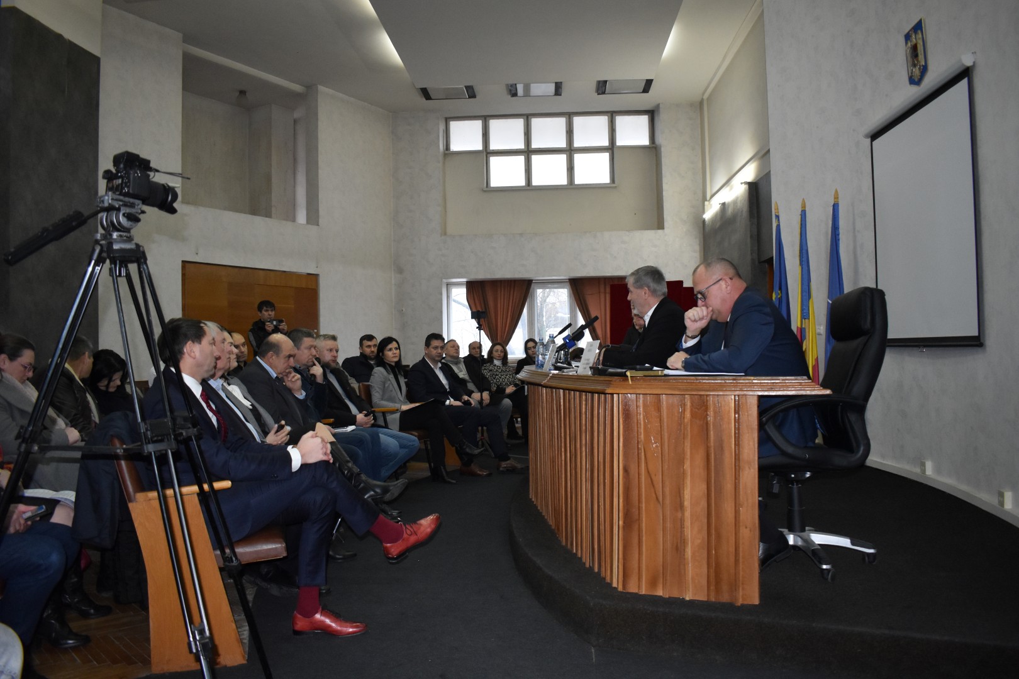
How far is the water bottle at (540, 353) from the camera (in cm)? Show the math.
Opposite edges: (544, 342), (537, 368)
Physical span across the view ~ 17.3 cm
Span in pixels = sqrt((544 - 537)**2 + (368 - 342)**2) = 27 px
Focal length ~ 760 px
Depth = focal length * physical span / span in pixels = 760 * 17.3 / 27 = 487.0 cm
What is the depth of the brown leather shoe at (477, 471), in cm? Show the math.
Opposite edges: (459, 473), (491, 473)
Physical span across the view ~ 26.7 cm
Span in pixels = 491 - 459 = 32 px
Depth = focal length * physical span / span in pixels = 760 * 26.7 / 32 = 634.1 cm
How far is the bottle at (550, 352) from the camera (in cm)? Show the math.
Opposite edges: (552, 335), (546, 370)
Physical span across the view ~ 20.2 cm
Span in pixels = sqrt((552 - 546)**2 + (370 - 335)**2) = 36 px
Depth = focal length * physical span / span in pixels = 760 * 20.2 / 36 = 426.4 cm
